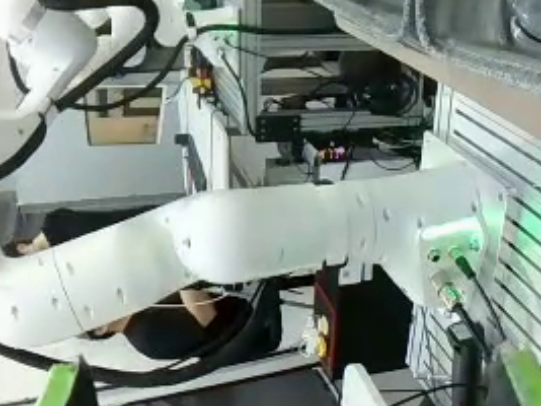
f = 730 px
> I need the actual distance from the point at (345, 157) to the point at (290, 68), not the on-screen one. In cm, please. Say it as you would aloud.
Forty-one centimetres.
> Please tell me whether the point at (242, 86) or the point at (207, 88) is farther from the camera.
The point at (207, 88).
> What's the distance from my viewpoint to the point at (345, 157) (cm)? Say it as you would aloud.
Two hundred sixty-one centimetres.
